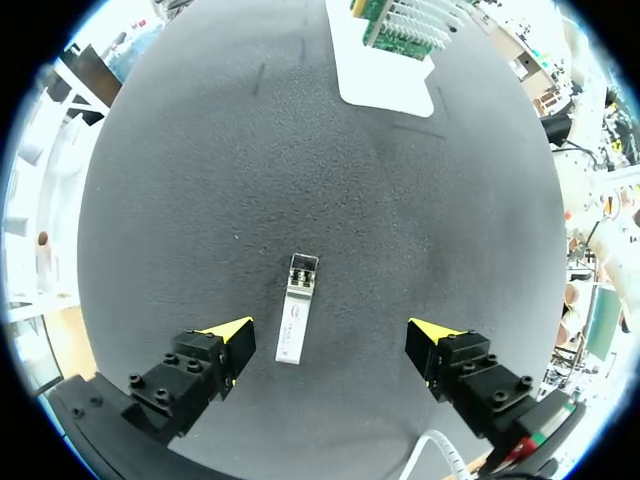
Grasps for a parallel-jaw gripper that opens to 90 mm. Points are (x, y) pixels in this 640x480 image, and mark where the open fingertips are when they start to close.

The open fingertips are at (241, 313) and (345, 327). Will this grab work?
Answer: Yes

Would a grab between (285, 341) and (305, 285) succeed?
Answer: No

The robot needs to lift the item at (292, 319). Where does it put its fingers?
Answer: [[263, 308], [325, 319]]

